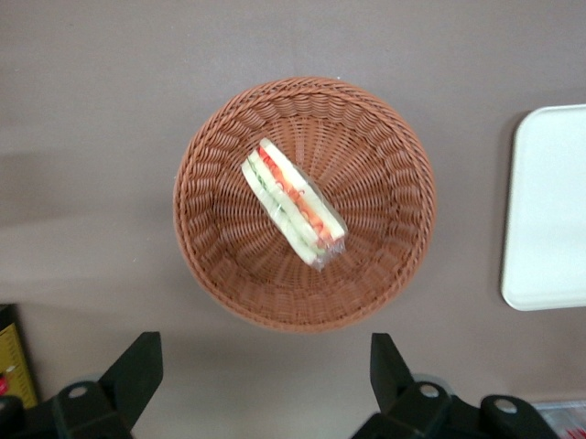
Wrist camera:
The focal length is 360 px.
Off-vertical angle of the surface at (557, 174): 90 deg
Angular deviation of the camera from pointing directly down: 14 deg
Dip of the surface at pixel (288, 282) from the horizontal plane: 0 deg
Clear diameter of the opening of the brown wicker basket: 273 mm
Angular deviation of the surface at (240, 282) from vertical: 31 deg
